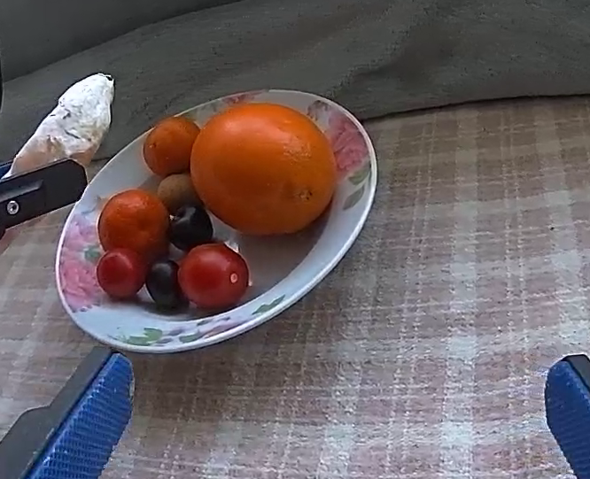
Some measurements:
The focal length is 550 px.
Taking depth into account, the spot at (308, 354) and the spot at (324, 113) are 13.3 centimetres apart.
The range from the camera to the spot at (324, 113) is 29.4 centimetres.
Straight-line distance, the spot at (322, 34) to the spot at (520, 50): 12.0 centimetres.
